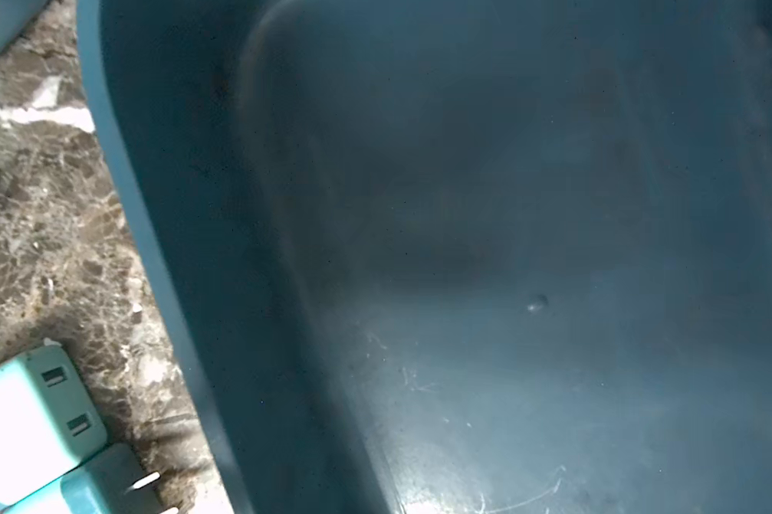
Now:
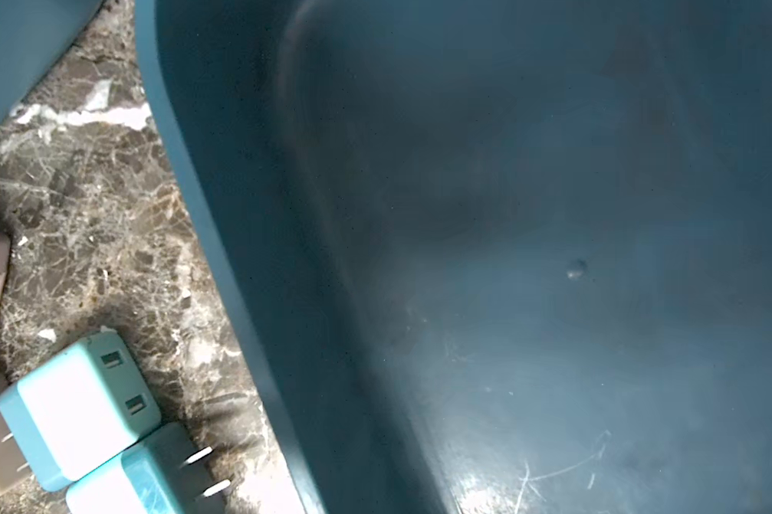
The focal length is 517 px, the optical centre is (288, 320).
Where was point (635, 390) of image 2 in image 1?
[591, 426]
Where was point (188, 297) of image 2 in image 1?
[140, 312]
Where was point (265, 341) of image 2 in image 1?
[210, 371]
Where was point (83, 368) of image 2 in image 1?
[21, 386]
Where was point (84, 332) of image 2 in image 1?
[25, 344]
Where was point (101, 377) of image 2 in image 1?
[41, 396]
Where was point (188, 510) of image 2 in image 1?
out of view
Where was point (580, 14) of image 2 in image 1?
[549, 44]
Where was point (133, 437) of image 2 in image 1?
[75, 461]
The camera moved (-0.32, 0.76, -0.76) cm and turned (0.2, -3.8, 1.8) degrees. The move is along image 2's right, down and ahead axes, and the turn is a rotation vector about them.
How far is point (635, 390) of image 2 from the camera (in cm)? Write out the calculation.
Match in image 1: (591, 426)
Lens distortion: small
Corrected for the turn = (591, 426) rotated by (-0.2, 3.8, -1.8) degrees = (643, 422)
Shift in y = 422 − 390 = 32 px
Pixels from centre = 422 − 320 = 102 px
Depth = (focal length × move down − pixels from centre × move ahead) / shift = (517 × 0.76 − 102 × (-0.76)) / 32 = (392.92 − (-77.52)) / 32 = 470.44 / 32 = 14.7 cm
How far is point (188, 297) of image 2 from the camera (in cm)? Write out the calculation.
Match in image 1: (140, 312)
Lens distortion: small
Corrected for the turn = (140, 312) rotated by (-0.2, 3.8, -1.8) degrees = (176, 318)
Shift in y = 318 − 297 = 21 px
Pixels from centre = 318 − 320 = -2 px
Depth = (focal length × move down − pixels from centre × move ahead) / shift = (517 × 0.76 − (-2) × (-0.76)) / 21 = (392.92 − 1.52) / 21 = 391.4 / 21 = 18.6 cm
